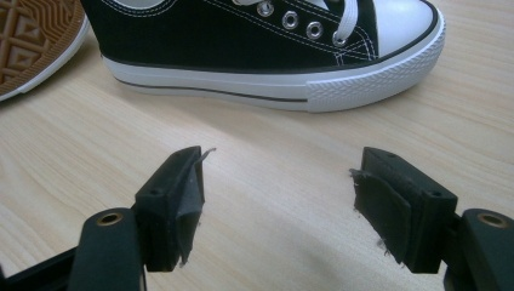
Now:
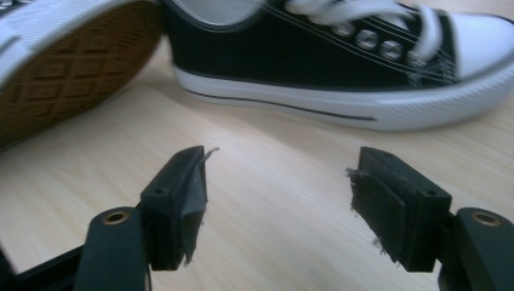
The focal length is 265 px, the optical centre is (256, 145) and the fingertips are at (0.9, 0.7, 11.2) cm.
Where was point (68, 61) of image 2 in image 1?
out of view
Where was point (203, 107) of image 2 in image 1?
[137, 98]
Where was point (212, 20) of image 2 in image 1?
[135, 4]
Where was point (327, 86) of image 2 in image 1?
[258, 70]
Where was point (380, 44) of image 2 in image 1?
[301, 24]
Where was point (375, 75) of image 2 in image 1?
[302, 56]
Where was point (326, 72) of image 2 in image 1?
[255, 55]
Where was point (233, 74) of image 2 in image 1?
[162, 61]
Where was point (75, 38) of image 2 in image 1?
out of view
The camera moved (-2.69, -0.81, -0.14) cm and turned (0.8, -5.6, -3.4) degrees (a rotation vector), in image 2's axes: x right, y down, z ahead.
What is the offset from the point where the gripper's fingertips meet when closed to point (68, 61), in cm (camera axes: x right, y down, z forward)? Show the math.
Same point in image 1: out of view, so can't triangulate
Estimated depth ~ 18.4 cm
Right of the camera ~ -13.3 cm
Down from the camera ~ -5.9 cm
From the fingertips = (right, down, depth) - fingertips = (-13.3, -5.9, 18.4) - (0.9, 0.7, 11.2) = (-14.2, -6.6, 7.2) cm
Between the fingers? no
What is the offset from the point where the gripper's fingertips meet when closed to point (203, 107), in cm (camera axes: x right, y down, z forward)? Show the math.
Same point in image 1: (137, 98)
Lens distortion: small
With the camera's turn undone = (137, 98) rotated by (-0.8, 5.6, 3.4) degrees = (170, 98)
Parallax in x = 170 - 203 = -33 px
Pixels from centre = 170 - 256 = -86 px
Depth = (focal length * move right - pixels from centre * move ahead) / parallax = (265 * (-2.69) - (-86) * (-0.14)) / (-33) = (-712.85 - 12.04) / (-33) = -724.89 / (-33) = 22.0 cm
Right of the camera = (x - centre x) * depth / focal length = (203 - 256) * 22.0 / 265 = -4.4 cm
Down from the camera = (y - centre y) * depth / focal length = (107 - 145) * 22.0 / 265 = -3.2 cm
From the fingertips = (right, down, depth) - fingertips = (-4.4, -3.2, 22.0) - (0.9, 0.7, 11.2) = (-5.3, -3.9, 10.8) cm
Between the fingers? no
